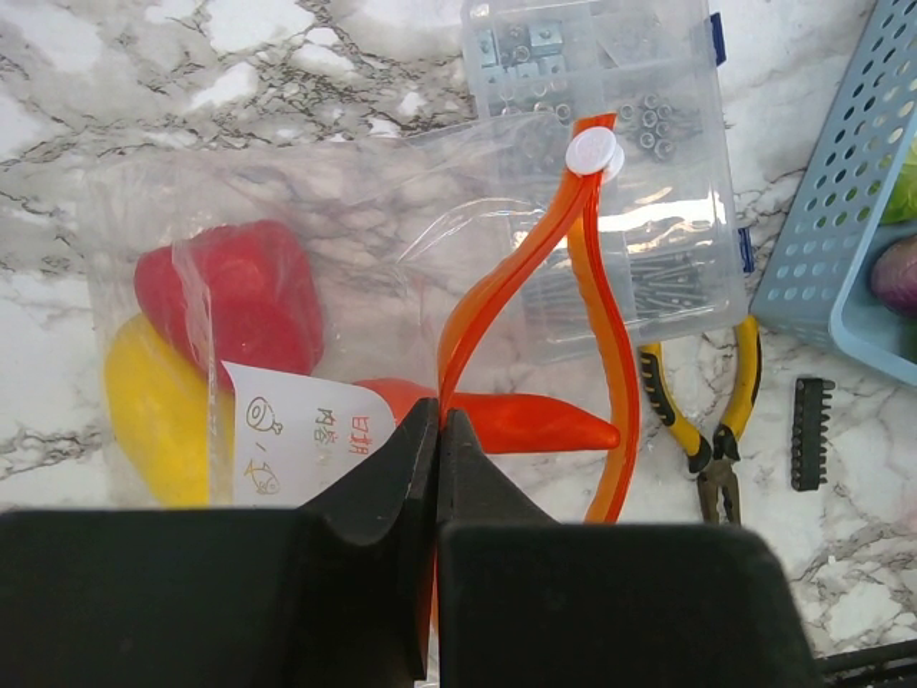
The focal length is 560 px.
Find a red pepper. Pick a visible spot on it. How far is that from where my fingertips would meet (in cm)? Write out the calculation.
Where the fingertips would meet: at (438, 421), depth ≈ 14.9 cm
Red pepper: at (252, 268), depth ≈ 25.5 cm
Ahead = object depth − fingertip depth = 25.5 − 14.9 = 10.6 cm
Right of the fingertips ≈ -8.9 cm
Down from the fingertips ≈ -5.6 cm
Total distance = √(ahead² + right² + down²) = √(10.6² + (-8.9)² + (-5.6)²) = 14.9 cm
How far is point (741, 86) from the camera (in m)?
0.354
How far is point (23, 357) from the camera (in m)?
0.312
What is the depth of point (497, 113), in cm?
32.9
